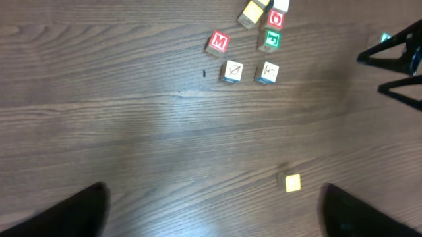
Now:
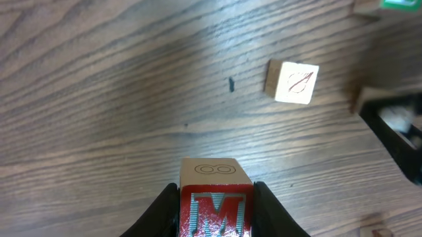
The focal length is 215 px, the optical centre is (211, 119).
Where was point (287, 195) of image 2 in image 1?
[233, 143]
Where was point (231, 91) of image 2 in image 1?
[204, 76]
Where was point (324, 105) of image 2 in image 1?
[249, 90]
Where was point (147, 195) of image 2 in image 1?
[149, 133]
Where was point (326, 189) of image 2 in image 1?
[255, 142]
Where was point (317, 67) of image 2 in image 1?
[242, 64]
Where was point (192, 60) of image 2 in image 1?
[186, 59]
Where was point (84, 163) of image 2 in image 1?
[116, 107]
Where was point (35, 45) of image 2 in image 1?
[111, 40]
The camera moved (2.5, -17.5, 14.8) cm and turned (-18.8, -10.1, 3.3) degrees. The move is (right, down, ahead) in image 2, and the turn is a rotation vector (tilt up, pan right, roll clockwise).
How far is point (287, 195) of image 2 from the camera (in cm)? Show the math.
In image 1: (233, 143)
Lens distortion: small
Without the rotation = (233, 143) rotated by (18.8, 10.1, -3.3) degrees = (273, 68)
Shift in y = 68 - 195 = -127 px
Pixels from centre = 68 - 119 = -51 px
Depth = (focal length · move down - pixels from centre · move ahead) / shift = (215 · (-17.5) - (-51) · 14.8) / (-127) = (-3762.5 - (-754.8)) / (-127) = -3007.7 / (-127) = 23.7 cm
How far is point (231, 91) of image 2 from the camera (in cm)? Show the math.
In image 1: (204, 76)
Lens distortion: small
Without the rotation = (204, 76) rotated by (18.8, 10.1, -3.3) degrees = (239, -7)
Shift in y = -7 - 91 = -98 px
Pixels from centre = -7 - 119 = -126 px
Depth = (focal length · move down - pixels from centre · move ahead) / shift = (215 · (-17.5) - (-126) · 14.8) / (-98) = (-3762.5 - (-1864.8)) / (-98) = -1897.7 / (-98) = 19.4 cm
